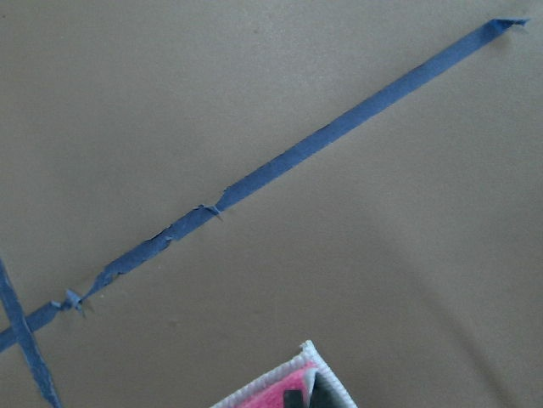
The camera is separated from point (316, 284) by 0.203 metres.
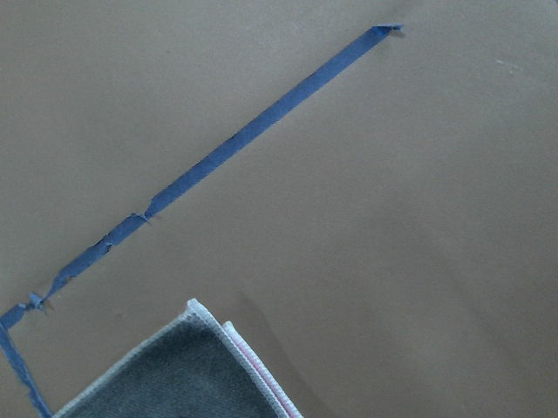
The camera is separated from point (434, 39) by 0.230 metres.
